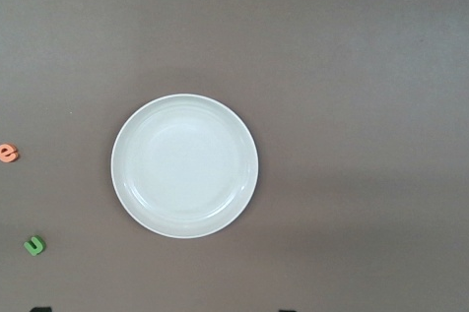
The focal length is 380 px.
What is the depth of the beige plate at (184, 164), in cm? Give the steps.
Actual span: about 20.0 cm
Opposite edges: (110, 166), (258, 166)
Apparent span = 258 - 110 = 148 px
Distance = focal length * actual span / apparent span = 380 * 20.0 / 148 = 51.4 cm
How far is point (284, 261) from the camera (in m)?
0.565
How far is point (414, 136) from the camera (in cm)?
52.6
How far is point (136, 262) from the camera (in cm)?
56.9
